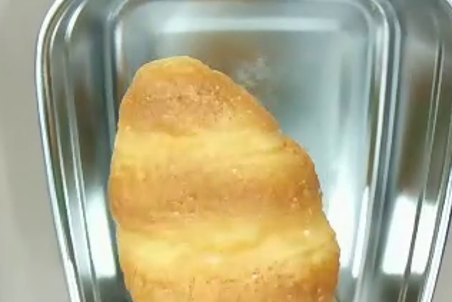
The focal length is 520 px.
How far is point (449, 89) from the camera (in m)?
0.148
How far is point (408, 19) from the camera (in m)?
0.169
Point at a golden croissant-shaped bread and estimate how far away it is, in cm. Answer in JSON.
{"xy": [223, 244], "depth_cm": 9.7}
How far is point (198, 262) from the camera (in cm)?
9.6
